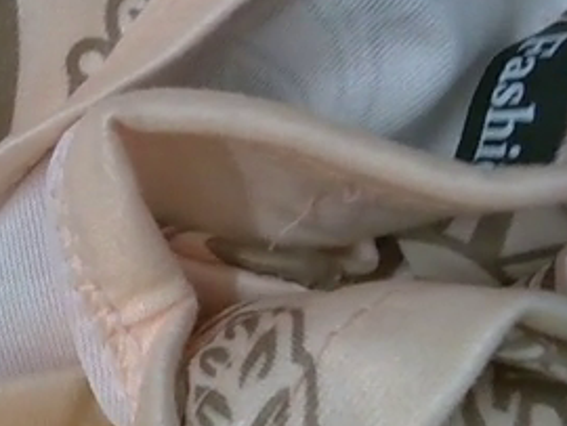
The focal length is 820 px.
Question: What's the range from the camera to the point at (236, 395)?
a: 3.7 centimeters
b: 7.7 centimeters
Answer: b: 7.7 centimeters

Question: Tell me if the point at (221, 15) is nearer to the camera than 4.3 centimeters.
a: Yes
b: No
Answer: b: No

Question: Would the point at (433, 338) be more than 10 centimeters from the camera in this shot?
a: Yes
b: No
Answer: b: No

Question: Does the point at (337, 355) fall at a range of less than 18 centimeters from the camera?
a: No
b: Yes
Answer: b: Yes

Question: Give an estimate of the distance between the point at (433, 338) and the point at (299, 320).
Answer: 1.3 centimeters.

